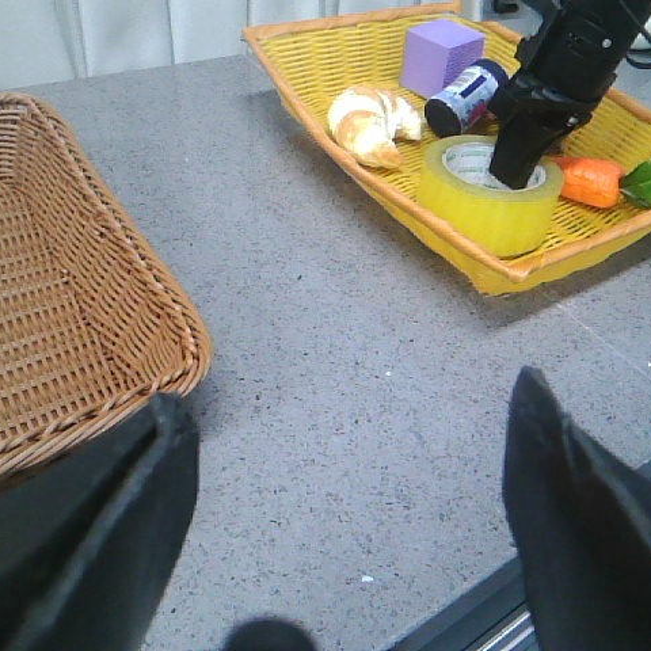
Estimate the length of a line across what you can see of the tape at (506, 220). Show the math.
Real size ≈ 10.6 cm
Opposite edges: (424, 166), (551, 220)
Size in pixels = sqrt((551 - 424)^2 + (220 - 166)^2) = 138 px
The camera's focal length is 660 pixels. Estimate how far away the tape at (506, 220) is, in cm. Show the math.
Distance = focal length * real size / size in pixels = 660 * 10.6 / 138 = 50.7 cm
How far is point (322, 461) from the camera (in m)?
0.37
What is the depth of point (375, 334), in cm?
45.3
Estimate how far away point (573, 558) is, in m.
0.09
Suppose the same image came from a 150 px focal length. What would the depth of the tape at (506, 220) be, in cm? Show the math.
Distance = focal length * real size / size in pixels = 150 * 10.6 / 138 = 11.5 cm
